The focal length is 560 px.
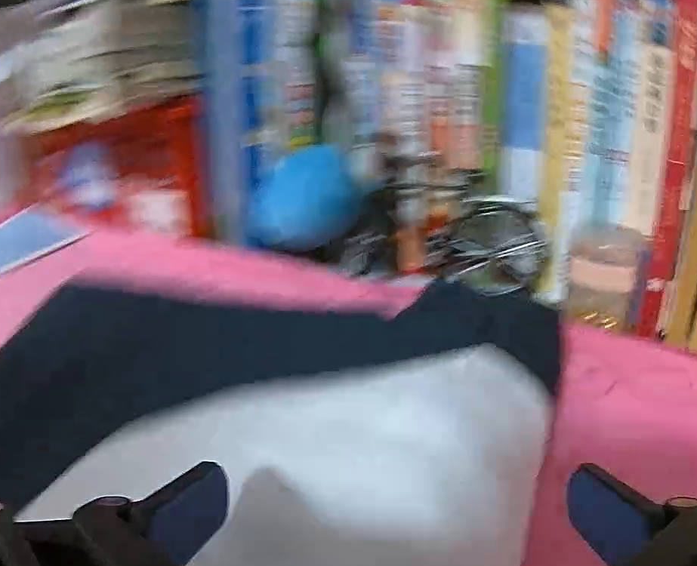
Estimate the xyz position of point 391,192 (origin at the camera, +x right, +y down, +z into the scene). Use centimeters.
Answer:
(2.9, -6.4, 39.1)

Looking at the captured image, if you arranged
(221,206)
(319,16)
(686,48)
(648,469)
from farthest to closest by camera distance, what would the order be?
1. (221,206)
2. (319,16)
3. (686,48)
4. (648,469)

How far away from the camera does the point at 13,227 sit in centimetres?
52.4

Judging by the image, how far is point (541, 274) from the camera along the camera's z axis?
0.35m

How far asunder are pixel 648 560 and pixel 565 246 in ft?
0.98

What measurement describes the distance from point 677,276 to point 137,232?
1.376 feet

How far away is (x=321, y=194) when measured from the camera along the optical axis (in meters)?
0.37

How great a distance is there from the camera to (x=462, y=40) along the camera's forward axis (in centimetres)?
33.7

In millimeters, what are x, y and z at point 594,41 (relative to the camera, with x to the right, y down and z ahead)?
(143, -149, 293)

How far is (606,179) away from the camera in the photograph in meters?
0.32

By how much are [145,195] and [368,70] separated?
0.22 meters

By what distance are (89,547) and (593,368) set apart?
0.25m

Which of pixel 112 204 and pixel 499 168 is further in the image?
pixel 112 204

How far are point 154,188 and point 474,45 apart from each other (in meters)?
0.28

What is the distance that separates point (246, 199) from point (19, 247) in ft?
0.80

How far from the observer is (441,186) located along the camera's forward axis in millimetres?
378

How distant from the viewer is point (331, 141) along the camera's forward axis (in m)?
0.39

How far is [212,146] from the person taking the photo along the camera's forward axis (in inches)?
16.57

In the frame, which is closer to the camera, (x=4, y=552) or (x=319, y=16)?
(x=4, y=552)

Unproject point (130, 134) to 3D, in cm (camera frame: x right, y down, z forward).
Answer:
(-18.9, -12.9, 44.9)

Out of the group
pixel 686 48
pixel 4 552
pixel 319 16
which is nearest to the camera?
pixel 4 552

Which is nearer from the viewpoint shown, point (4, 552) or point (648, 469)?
point (4, 552)

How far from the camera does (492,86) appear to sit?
1.134ft
